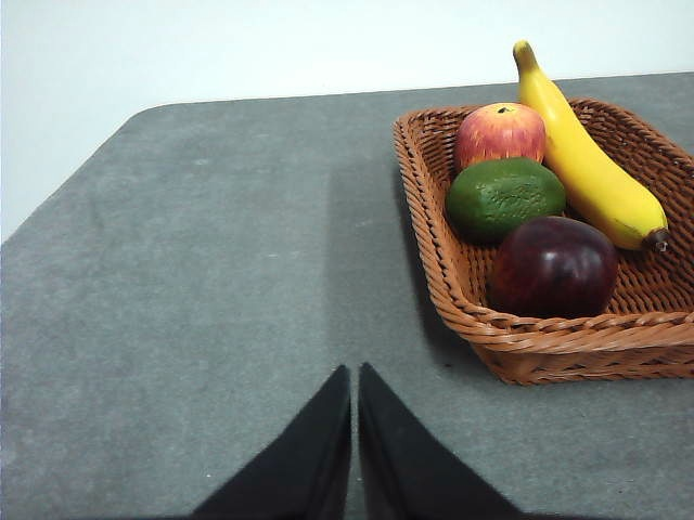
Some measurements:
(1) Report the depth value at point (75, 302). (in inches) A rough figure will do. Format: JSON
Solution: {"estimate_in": 13}
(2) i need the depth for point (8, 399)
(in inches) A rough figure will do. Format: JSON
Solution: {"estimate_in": 11}
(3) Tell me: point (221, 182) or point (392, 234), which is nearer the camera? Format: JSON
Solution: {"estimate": "point (392, 234)"}
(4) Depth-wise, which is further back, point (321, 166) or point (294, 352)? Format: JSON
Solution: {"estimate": "point (321, 166)"}
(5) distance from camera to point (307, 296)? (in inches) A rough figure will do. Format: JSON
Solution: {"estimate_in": 13}
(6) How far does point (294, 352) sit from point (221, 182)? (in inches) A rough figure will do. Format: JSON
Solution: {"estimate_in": 10}
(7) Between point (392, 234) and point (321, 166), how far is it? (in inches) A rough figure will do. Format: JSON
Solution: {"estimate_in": 6}
